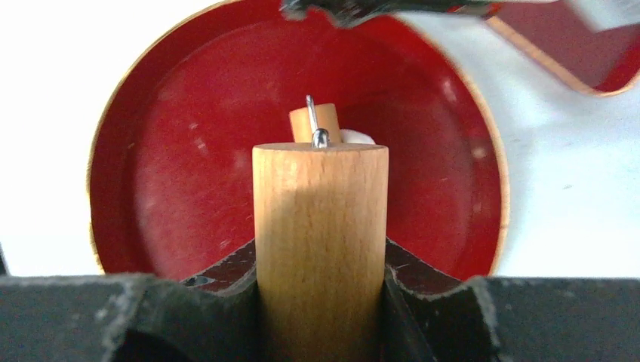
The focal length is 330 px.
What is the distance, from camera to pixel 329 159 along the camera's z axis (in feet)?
0.241

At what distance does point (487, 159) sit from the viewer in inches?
9.39

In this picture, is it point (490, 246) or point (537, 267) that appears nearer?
point (490, 246)

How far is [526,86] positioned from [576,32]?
0.053 meters

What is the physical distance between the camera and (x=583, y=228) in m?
0.259

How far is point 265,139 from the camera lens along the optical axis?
0.251 m

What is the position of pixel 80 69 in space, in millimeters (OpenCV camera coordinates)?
(-189, -88, 250)

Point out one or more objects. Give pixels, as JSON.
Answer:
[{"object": "dough", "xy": [361, 137]}]

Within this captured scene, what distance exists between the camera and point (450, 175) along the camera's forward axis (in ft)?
0.831

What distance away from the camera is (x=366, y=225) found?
0.079 meters

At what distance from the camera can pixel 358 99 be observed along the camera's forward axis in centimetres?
24.8

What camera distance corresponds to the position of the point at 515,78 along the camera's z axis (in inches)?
9.76

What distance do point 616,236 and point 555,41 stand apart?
0.536ft

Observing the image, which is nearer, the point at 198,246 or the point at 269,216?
the point at 269,216

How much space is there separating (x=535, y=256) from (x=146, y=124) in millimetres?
327

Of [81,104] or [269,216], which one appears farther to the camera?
[81,104]

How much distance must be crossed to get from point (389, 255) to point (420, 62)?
18.9cm

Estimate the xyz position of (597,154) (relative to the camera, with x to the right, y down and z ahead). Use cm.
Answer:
(21.7, -2.2, 25.3)
